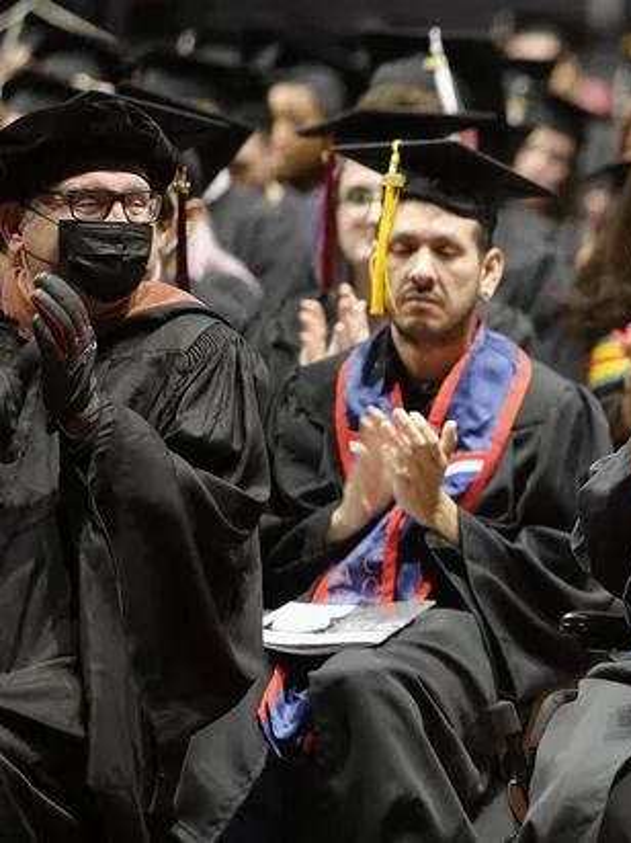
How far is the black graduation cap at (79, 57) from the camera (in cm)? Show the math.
Opposite edges: (35, 45), (125, 74)
Actual size ≈ 36.3 cm
Apparent size = √((125 − 35)² + (74 − 45)²) = 95 px
Focal length ≈ 4800 px
Distance from the camera = focal length × actual size ÷ apparent size = 4800 × 36.3 ÷ 95 = 1834.1 cm
